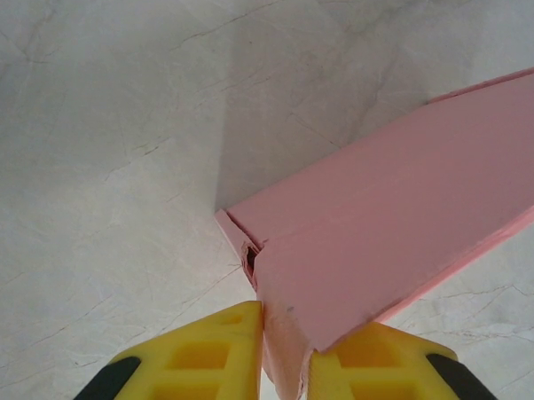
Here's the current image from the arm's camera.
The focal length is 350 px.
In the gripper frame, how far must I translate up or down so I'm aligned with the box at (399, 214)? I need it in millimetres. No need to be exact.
up by 23
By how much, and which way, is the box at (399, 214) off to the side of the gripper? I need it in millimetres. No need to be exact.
right by 33
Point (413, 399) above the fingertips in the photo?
no
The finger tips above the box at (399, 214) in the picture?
no
